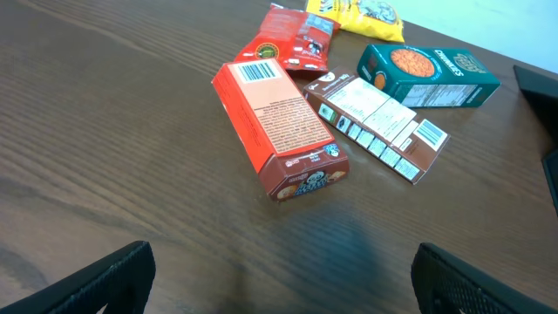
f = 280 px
In the plane perpendicular to the gripper's axis, the tool must move to align with the yellow plastic snack pouch at 367,17 by 13.2cm to the right and 7.4cm up.
For the fingertips to be even with the red snack bag at 291,39, the arm must advance 30.9cm.
Viewed through the wrist-mounted camera, the red snack bag at 291,39 is displaced vertically from the gripper's boresight by 4.9cm up.
